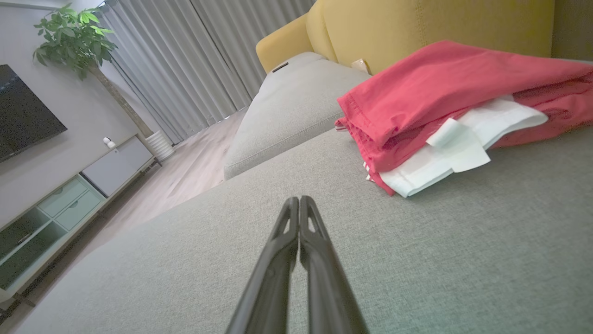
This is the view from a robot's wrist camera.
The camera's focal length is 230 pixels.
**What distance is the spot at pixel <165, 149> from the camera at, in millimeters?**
3207 mm

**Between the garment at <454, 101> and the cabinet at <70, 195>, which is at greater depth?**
the cabinet

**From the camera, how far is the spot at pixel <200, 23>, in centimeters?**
307 cm

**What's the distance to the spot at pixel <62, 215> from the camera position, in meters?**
1.72 m

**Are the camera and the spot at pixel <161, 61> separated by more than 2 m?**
yes

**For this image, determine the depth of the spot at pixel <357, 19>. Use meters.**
0.75 m

